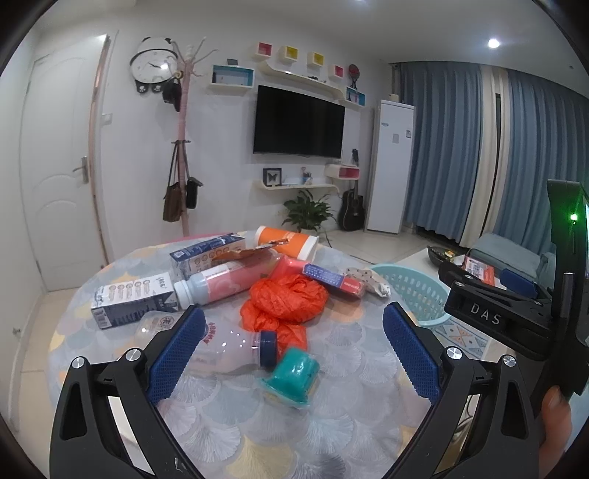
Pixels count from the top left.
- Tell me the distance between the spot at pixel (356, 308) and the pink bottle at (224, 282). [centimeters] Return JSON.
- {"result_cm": 19.5}
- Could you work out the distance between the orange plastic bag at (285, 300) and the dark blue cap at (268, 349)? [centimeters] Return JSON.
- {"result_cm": 7.8}
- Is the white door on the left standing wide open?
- No, the white door on the left is closed.
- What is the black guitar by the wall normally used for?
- Playing music
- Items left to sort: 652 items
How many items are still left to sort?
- There are 652 items left to sort.
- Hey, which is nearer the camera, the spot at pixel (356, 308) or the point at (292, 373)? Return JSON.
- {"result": "point at (292, 373)"}
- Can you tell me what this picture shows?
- A gripper is held over a table cluttered with bottles, boxes and a crumpled orange bag, in a bright room with a wall-mounted TV and blue curtains.
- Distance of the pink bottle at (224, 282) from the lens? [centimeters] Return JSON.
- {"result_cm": 30.4}
